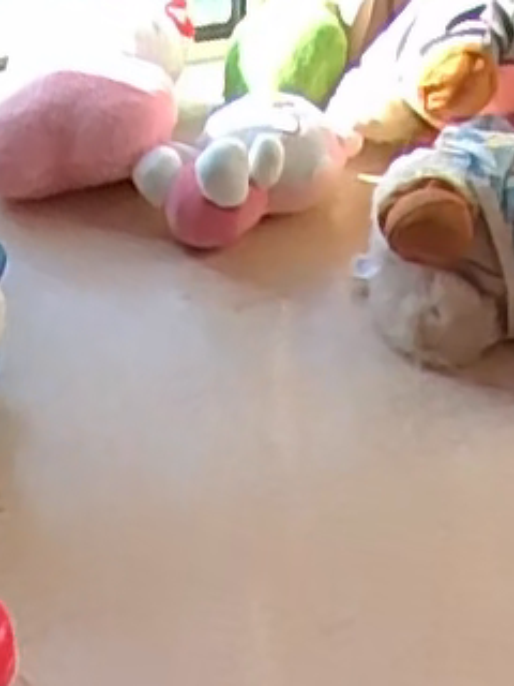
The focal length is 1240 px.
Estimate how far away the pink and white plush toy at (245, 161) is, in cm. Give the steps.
Edge pixels: (175, 239), (352, 132)
Physical size: about 15.6 cm
Apparent size = sqrt((352 - 175)^2 + (239 - 132)^2) = 207 px
Depth = focal length * physical size / apparent size = 1240 * 15.6 / 207 = 93.4 cm
